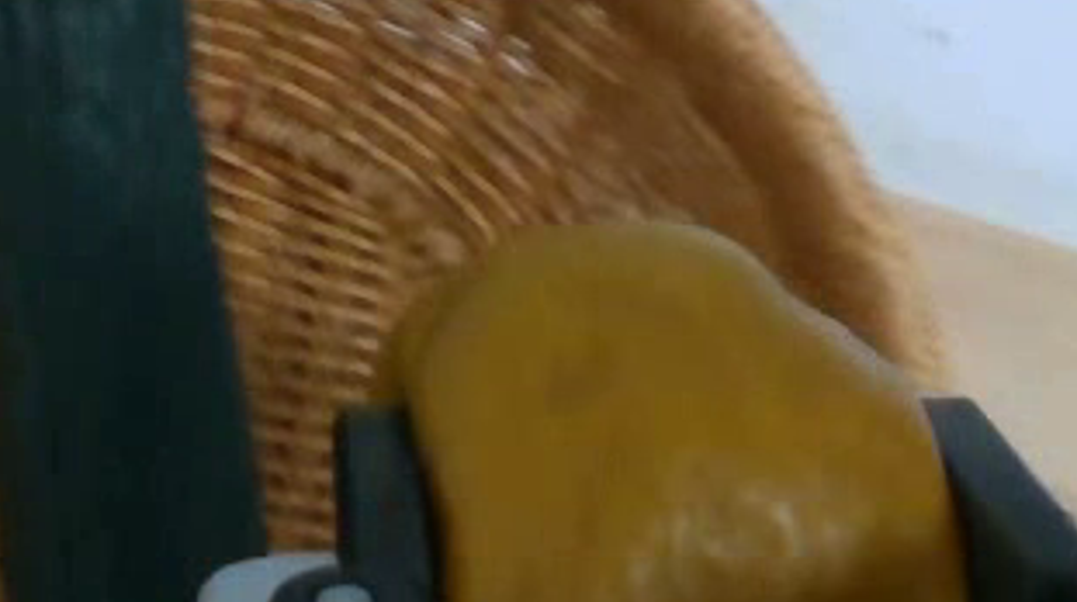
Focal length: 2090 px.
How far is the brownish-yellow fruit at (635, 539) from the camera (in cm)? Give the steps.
True size ≈ 4.0 cm
Opposite edges: (446, 557), (953, 510)
Apparent size = sqrt((953 - 446)^2 + (557 - 510)^2) = 509 px
Distance = focal length * true size / apparent size = 2090 * 4.0 / 509 = 16.4 cm
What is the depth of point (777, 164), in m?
0.33
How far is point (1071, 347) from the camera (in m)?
0.36
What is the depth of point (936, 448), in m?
0.17
